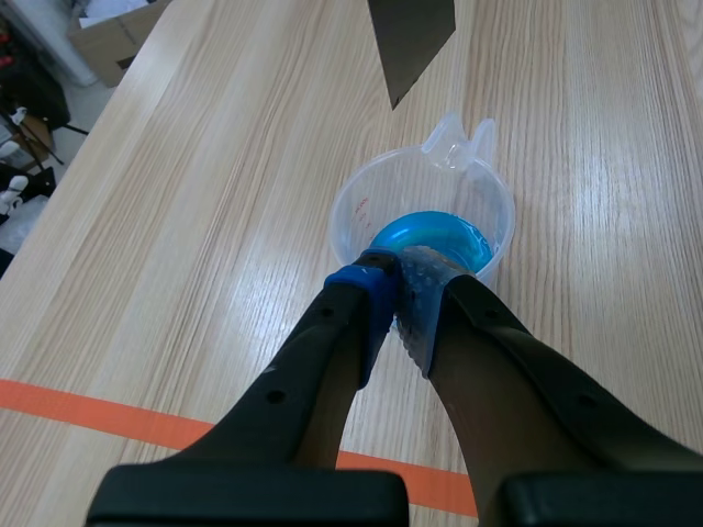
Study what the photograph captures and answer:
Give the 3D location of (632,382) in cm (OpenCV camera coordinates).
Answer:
(15.4, 6.2, 23.8)

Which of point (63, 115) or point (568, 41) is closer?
point (568, 41)

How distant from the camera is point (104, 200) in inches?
16.30

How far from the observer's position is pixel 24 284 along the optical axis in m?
0.383

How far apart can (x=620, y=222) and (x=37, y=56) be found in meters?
2.479

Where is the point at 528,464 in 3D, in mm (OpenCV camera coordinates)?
(29, 32, 71)

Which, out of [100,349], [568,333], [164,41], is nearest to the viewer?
[568,333]

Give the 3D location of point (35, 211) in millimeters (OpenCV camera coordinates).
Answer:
(-1156, -217, 1546)

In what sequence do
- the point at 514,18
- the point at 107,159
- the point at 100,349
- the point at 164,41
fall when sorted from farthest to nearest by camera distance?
the point at 164,41 → the point at 107,159 → the point at 514,18 → the point at 100,349

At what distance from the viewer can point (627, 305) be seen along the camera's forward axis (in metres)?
0.258

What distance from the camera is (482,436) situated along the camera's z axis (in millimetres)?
89

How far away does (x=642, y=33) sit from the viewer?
36.1cm

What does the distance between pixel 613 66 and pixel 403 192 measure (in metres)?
0.237

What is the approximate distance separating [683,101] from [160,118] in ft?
1.557

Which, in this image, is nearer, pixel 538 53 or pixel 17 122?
pixel 538 53

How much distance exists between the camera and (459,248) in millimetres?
276

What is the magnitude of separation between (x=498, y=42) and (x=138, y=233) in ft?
1.213

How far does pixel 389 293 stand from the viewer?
11.7cm

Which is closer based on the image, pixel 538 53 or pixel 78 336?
pixel 78 336

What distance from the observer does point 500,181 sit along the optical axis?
8.39 inches

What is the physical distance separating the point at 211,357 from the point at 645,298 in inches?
11.18

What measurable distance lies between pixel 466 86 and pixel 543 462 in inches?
14.61

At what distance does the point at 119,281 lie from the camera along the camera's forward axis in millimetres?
359
